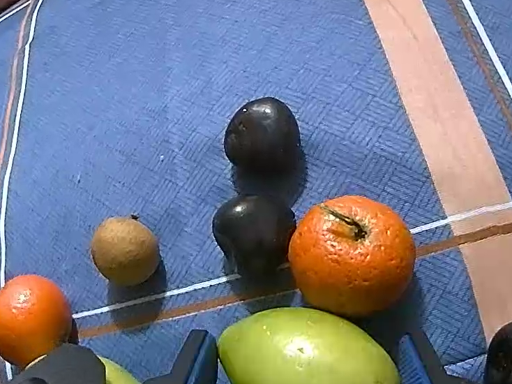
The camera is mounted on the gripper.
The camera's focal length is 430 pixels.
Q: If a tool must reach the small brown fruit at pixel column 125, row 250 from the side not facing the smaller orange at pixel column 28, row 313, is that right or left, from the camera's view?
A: right
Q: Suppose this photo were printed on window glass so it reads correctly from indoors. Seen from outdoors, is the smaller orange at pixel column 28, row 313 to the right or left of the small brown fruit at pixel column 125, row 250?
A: right
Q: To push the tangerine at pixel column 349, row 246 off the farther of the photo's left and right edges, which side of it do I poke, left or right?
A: right
